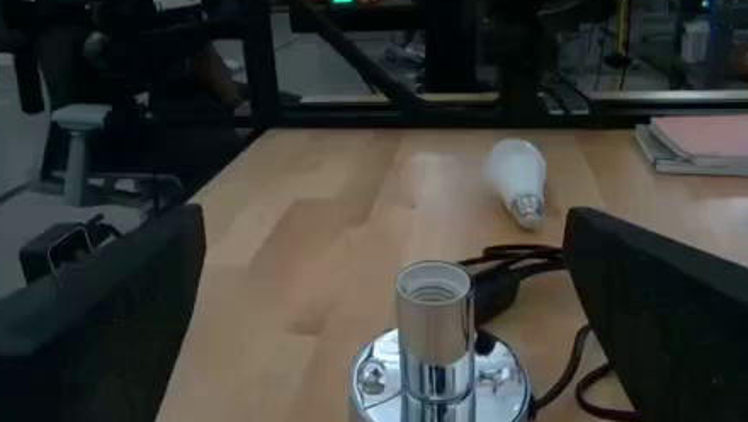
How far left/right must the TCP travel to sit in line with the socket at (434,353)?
Right: 4 cm
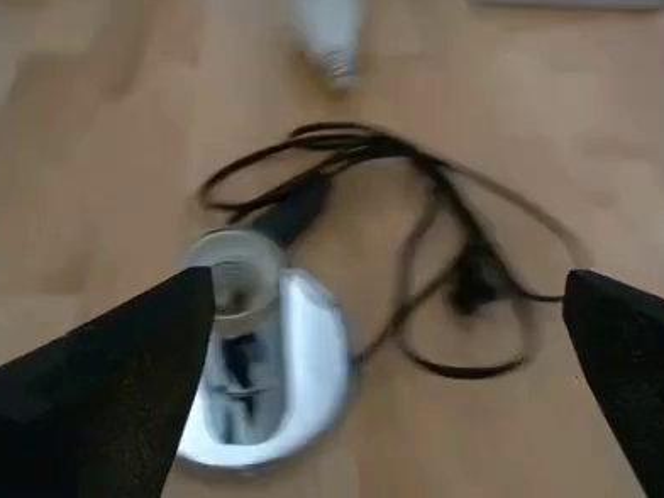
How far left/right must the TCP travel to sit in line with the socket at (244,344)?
Left: 4 cm
